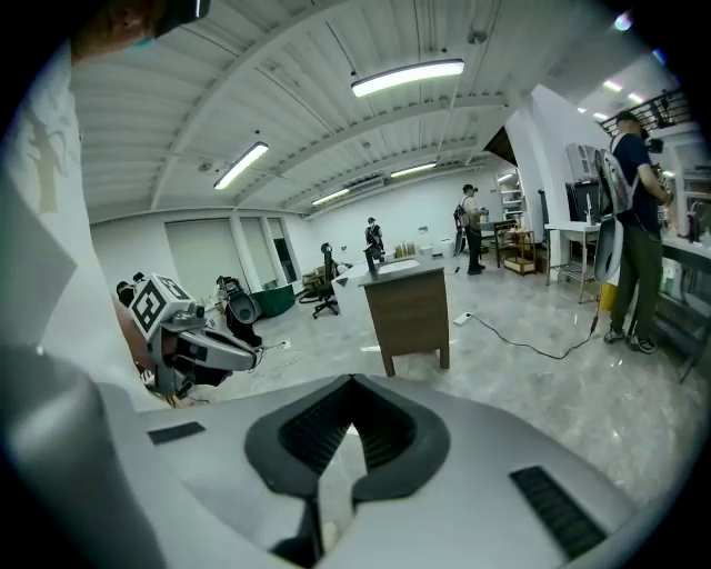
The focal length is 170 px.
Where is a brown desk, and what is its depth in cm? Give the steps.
Location: (408, 309)
Edge pixels: (373, 320), (448, 311)
Size in pixels = √((448 − 373)² + (320 − 311)²) = 76 px
True size ≈ 45.9 cm
Depth = focal length × true size ÷ size in pixels = 170 × 45.9 ÷ 76 = 102.7 cm
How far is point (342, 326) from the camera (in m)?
2.232
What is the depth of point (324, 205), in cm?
514.6
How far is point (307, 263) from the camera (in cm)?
556.9
